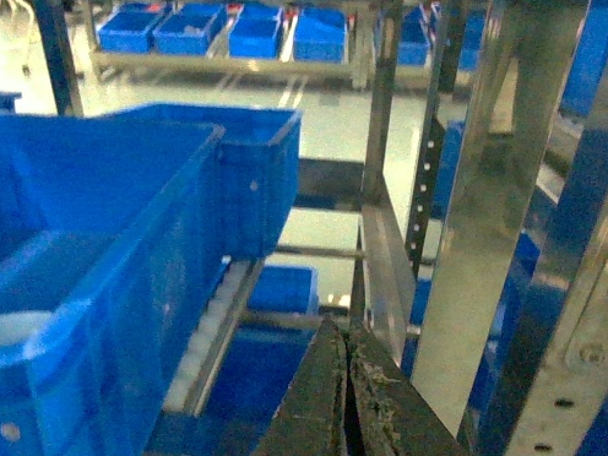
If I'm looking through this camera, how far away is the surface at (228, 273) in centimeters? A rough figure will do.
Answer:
68 cm
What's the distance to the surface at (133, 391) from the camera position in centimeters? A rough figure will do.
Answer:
34 cm
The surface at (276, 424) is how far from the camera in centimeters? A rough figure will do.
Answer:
7 cm
